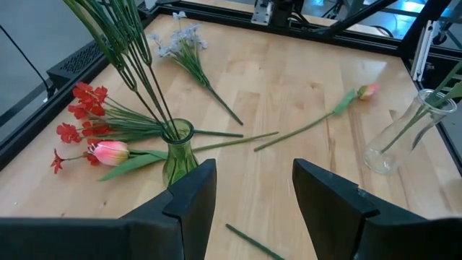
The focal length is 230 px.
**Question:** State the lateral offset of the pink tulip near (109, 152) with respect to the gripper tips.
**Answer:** 18.9 cm left.

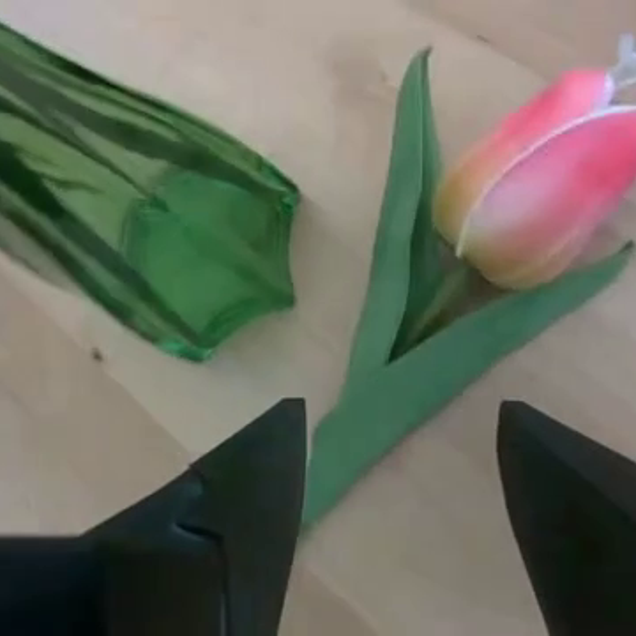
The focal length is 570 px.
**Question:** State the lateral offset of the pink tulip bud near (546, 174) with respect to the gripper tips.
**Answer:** 2.6 cm right.

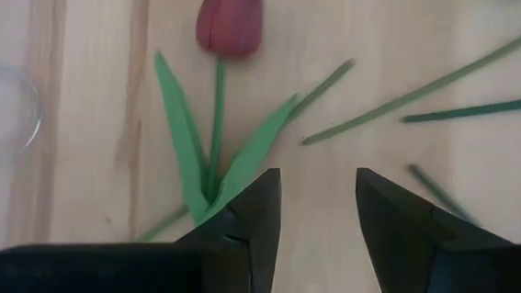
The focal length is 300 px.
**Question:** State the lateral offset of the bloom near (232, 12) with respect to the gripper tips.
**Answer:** 4.1 cm left.

